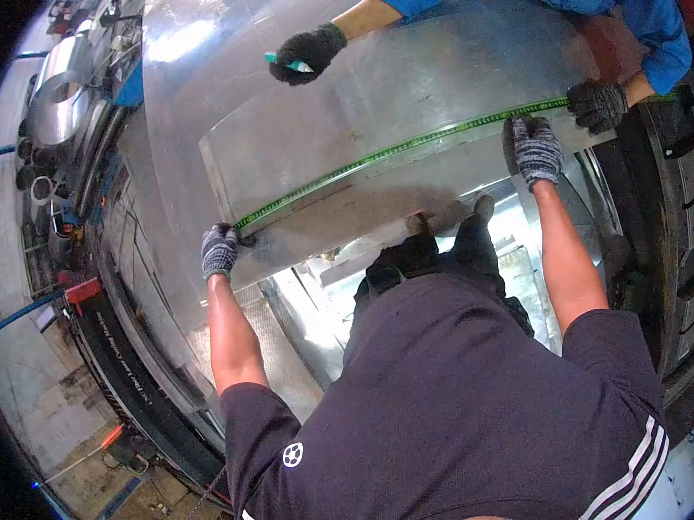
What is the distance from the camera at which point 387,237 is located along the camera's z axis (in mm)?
1442

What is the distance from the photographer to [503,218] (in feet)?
3.790

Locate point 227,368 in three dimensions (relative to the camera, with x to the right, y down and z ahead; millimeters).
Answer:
(-190, 169, 360)

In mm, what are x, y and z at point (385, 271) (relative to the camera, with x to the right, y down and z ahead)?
(86, 25, 598)

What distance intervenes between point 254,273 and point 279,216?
16.3 centimetres

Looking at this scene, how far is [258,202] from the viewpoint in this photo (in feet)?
1.908

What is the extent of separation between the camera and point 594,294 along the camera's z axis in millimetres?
258

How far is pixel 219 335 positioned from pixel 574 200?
1.736 m

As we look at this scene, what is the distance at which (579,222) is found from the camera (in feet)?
3.623

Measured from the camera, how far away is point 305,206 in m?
0.552

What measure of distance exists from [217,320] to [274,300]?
4.687 ft

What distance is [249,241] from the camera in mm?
607

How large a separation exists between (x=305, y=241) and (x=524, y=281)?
126.4 centimetres

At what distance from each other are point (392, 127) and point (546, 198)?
1.041ft

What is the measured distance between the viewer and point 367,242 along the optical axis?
145.1 centimetres

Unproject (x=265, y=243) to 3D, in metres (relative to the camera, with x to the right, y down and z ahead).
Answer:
(-0.190, -0.039, 0.600)

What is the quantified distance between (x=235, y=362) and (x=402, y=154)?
1.543ft

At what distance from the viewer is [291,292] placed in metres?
1.719
